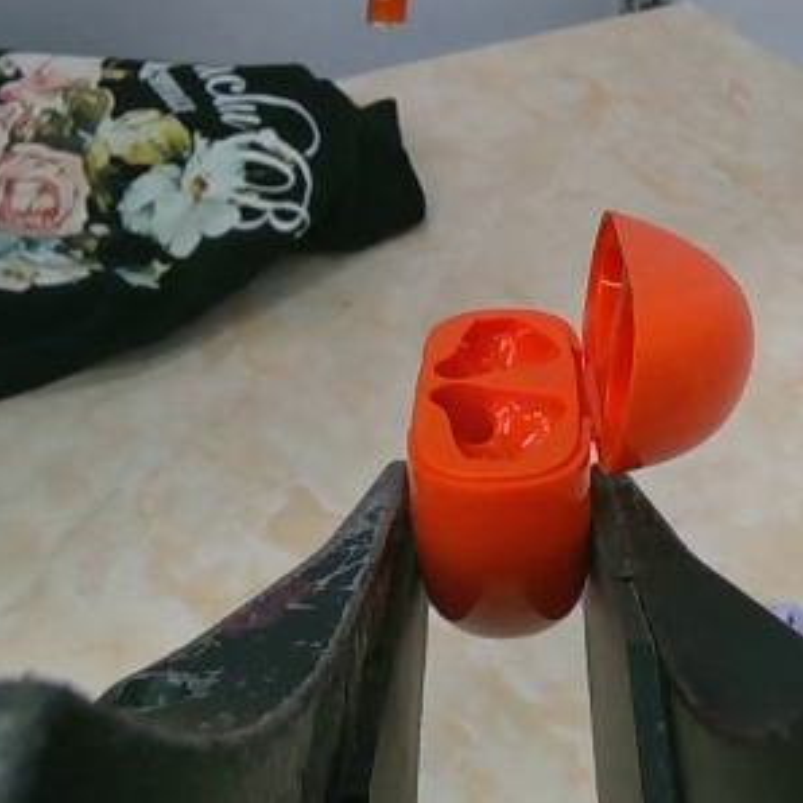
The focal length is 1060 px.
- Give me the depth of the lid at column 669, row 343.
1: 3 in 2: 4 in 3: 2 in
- 2
